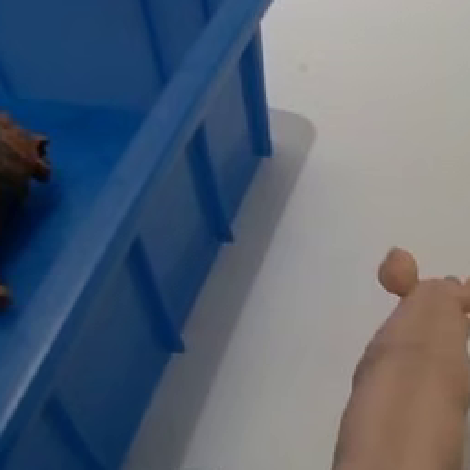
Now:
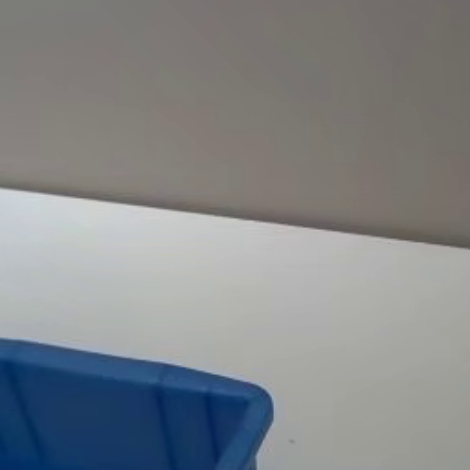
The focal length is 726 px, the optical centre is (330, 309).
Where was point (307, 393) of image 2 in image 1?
[314, 19]
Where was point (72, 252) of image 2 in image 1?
out of view
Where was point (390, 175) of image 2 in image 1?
out of view
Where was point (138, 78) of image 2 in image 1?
out of view
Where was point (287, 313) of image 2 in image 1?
out of view
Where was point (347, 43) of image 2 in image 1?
out of view
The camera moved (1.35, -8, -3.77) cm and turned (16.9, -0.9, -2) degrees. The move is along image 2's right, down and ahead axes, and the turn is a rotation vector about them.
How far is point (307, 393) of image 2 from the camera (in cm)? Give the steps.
In image 1: (314, 19)
Lens distortion: small
With the camera's turn undone = (314, 19) rotated by (-16.9, 0.9, 2) degrees = (332, 247)
Shift in y = 247 - 393 = -146 px
Pixels from centre = 247 - 309 = -62 px
Depth = (focal length * move down - pixels from centre * move ahead) / shift = (726 * (-8) - (-62) * (-3.77)) / (-146) = (-5808 - 233.74) / (-146) = -6041.74 / (-146) = 41.4 cm
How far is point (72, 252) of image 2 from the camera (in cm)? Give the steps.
In image 1: out of view, so can't triangulate
Depth ≈ 51.9 cm
